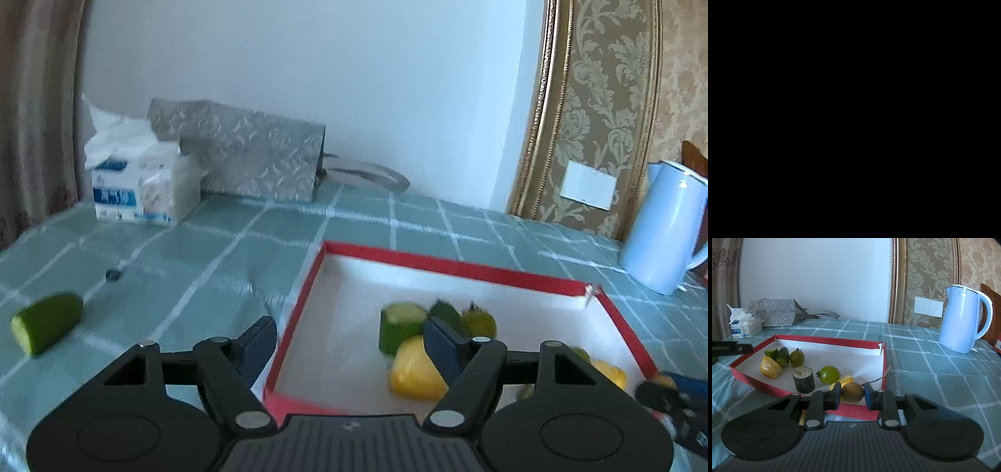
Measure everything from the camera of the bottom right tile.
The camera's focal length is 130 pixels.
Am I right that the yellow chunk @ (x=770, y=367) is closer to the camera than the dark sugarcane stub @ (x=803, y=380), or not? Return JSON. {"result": false}
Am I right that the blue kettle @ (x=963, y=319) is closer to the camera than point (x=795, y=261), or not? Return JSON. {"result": true}
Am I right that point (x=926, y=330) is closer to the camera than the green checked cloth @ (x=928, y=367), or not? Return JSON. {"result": false}
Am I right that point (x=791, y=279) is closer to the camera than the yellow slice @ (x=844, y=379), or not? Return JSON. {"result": false}
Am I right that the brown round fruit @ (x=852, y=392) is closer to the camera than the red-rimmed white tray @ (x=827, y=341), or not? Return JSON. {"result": true}
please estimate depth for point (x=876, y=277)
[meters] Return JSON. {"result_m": 0.665}
